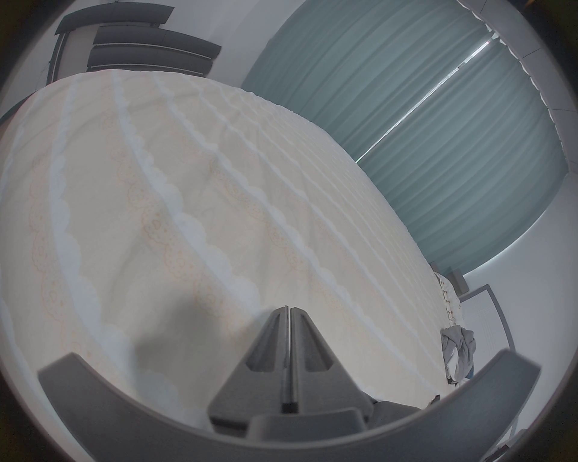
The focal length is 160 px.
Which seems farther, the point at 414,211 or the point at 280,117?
the point at 414,211

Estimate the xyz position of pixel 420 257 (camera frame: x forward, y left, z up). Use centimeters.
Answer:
(72.8, -76.2, -15.3)

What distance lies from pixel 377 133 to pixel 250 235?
5.302ft

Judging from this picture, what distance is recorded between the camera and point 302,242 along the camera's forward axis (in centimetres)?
16.3

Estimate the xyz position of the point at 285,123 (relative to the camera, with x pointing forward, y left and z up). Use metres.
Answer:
(0.418, 0.009, 0.330)

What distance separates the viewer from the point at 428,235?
4.103 ft

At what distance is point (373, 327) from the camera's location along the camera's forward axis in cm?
16.2

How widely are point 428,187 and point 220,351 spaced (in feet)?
5.701

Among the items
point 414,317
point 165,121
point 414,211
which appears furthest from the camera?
point 414,211

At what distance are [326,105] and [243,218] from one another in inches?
69.80

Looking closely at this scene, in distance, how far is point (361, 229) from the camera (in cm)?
29.8

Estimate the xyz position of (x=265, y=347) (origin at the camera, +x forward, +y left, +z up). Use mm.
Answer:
(58, 10, -50)

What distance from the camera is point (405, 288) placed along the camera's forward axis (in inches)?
12.06

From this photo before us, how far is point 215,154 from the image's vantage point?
153 millimetres

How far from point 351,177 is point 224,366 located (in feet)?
2.000

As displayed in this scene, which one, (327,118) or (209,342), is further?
(327,118)

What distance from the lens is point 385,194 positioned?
1338mm

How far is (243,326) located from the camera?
0.282 feet

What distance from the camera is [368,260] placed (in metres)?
0.241

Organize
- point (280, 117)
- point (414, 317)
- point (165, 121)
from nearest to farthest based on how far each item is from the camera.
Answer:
point (165, 121) → point (414, 317) → point (280, 117)

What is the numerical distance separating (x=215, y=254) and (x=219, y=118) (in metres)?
0.239

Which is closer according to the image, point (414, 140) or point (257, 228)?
point (257, 228)

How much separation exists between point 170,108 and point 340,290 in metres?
0.321
